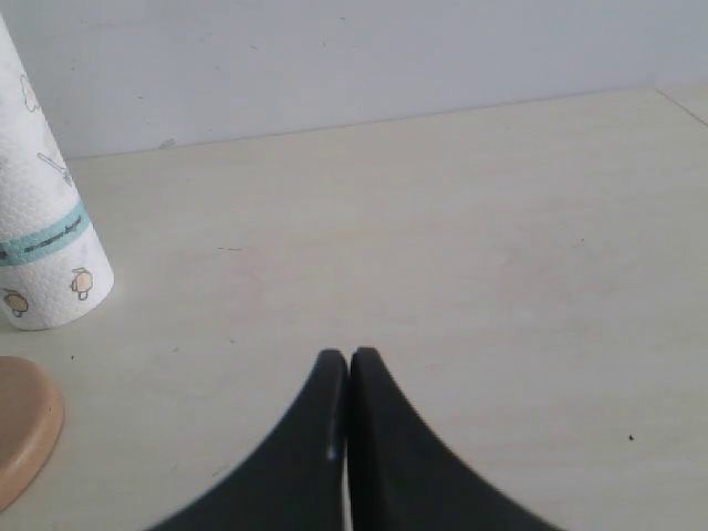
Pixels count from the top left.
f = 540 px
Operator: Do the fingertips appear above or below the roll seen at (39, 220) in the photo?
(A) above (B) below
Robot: B
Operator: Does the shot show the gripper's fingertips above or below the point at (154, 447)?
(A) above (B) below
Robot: A
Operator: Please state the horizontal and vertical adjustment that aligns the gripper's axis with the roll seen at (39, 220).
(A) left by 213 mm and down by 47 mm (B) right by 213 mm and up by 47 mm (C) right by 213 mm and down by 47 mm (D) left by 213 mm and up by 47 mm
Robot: A
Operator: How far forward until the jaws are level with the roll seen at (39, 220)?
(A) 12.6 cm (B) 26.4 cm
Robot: B
